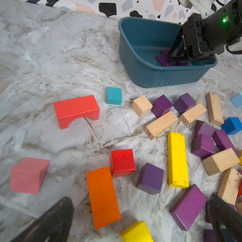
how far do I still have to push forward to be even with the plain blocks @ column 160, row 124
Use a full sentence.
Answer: The along-axis distance from the fingertips to the plain blocks @ column 160, row 124 works out to 6.3 in.
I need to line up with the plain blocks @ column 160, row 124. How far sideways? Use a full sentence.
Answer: Seen from the wrist camera, the plain blocks @ column 160, row 124 is offset from the fingertips by 1.4 in to the right.
